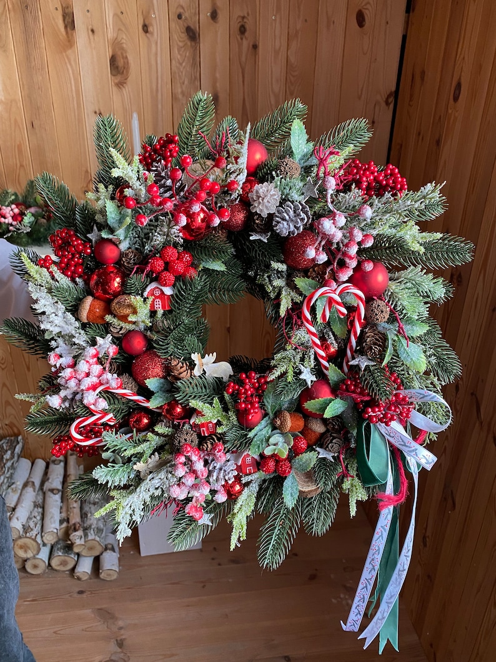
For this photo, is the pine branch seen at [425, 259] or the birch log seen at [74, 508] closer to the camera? Looks like the pine branch.
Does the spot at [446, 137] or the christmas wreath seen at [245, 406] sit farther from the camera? The spot at [446, 137].
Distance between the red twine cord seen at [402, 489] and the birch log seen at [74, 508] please Looks like 85.8cm.
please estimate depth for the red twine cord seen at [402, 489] It's roughly 79.3cm from the lens.
